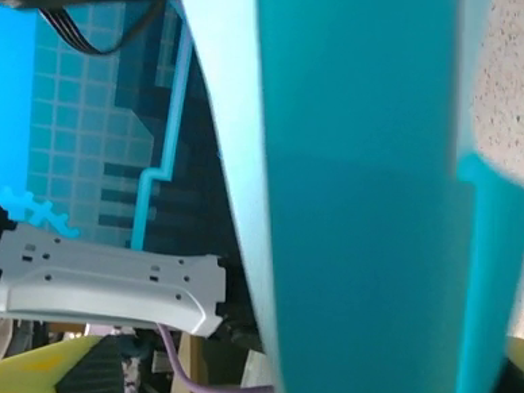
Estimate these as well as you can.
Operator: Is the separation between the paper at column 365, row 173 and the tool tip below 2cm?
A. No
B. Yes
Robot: A
